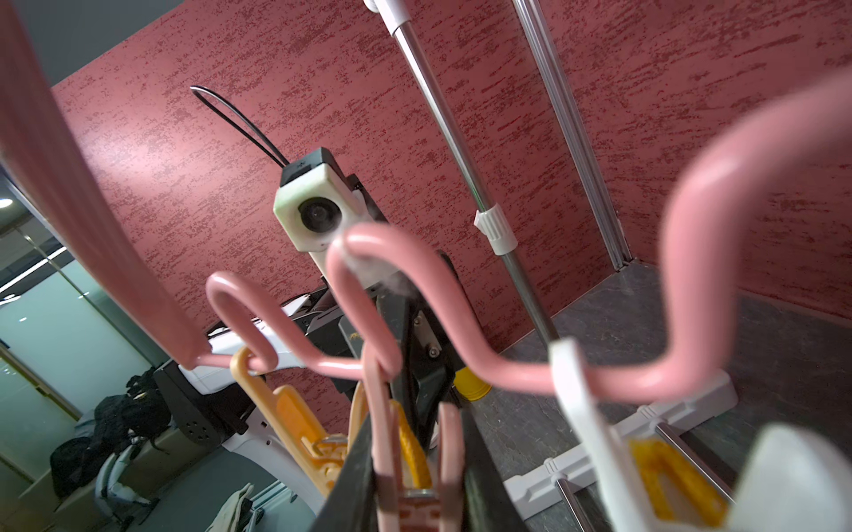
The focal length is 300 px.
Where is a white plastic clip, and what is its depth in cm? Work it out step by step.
Pixel: (489, 220)
Opposite edges: (485, 211), (505, 253)
Size in pixels = √((505 − 485)² + (253 − 211)²) = 47 px
True size ≈ 4.9 cm
Depth = focal length × true size / size in pixels = 300 × 4.9 / 47 = 31.3 cm
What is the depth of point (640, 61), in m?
0.510
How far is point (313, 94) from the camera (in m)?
0.625
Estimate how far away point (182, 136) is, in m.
0.601
